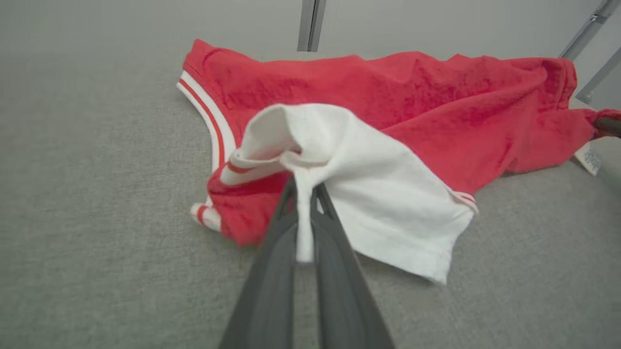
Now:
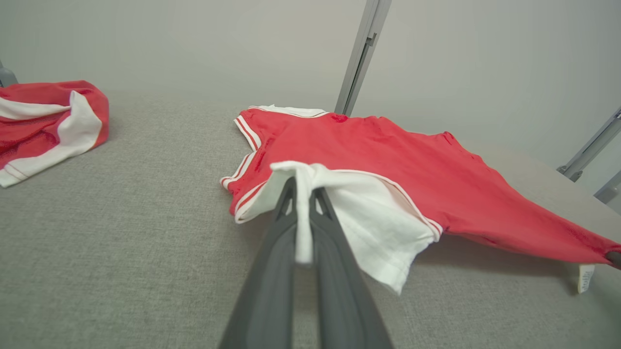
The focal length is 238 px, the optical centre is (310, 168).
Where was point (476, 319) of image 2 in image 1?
[529, 286]
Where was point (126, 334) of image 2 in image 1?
out of view
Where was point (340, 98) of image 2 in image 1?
[302, 30]
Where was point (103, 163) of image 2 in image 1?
out of view
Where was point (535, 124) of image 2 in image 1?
[515, 36]
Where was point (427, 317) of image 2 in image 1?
[472, 302]
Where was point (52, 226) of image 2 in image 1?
out of view
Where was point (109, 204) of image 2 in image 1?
out of view
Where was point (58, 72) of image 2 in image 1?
out of view
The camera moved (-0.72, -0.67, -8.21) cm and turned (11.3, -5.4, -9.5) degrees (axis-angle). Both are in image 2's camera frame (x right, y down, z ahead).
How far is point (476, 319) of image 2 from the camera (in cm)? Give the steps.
Same point in image 1: (529, 286)
Lens distortion: too large to triangulate
Estimated depth ≈ 18.9 cm
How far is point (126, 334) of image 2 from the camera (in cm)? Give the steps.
Same point in image 1: out of view, so can't triangulate
Estimated depth ≈ 13.7 cm
